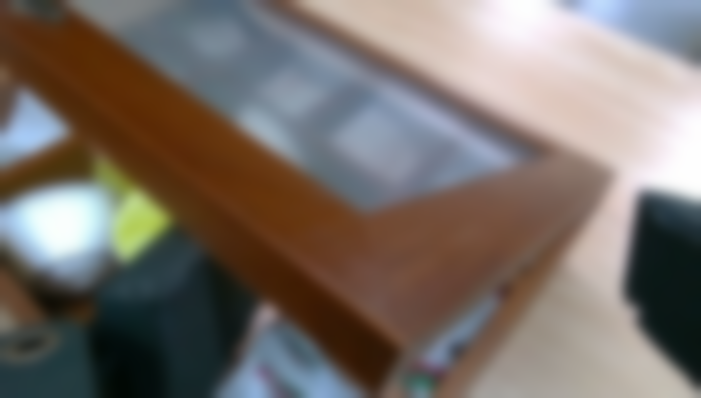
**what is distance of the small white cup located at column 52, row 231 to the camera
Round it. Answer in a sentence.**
That's 9 inches.

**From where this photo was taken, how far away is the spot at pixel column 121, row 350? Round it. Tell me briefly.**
Somewhere near 3 inches.

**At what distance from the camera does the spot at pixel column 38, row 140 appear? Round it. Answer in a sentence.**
Its depth is about 10 inches.

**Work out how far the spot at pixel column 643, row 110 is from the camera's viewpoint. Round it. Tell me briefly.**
13 inches.

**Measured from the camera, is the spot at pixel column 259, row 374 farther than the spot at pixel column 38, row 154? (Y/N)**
N

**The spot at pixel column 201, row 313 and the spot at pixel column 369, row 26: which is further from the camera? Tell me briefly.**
The spot at pixel column 369, row 26, by depth.

